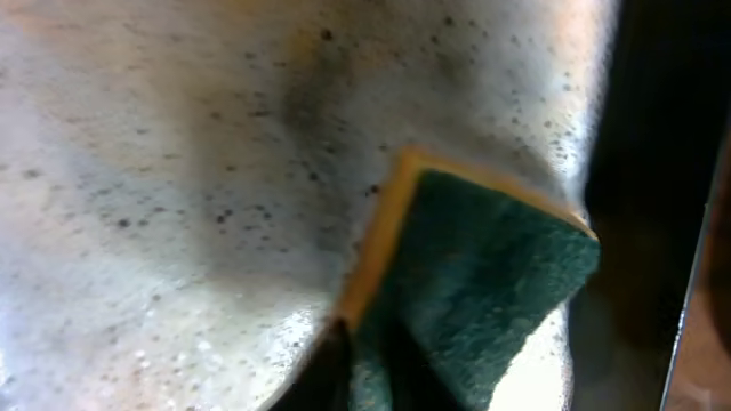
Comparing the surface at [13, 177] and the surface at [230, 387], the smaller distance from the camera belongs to the surface at [13, 177].
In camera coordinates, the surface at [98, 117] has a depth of 4 inches.
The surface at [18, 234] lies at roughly 4 inches from the camera.
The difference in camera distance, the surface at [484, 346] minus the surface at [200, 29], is 1 inch.
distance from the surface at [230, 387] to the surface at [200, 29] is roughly 4 inches
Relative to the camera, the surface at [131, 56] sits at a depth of 4 inches.
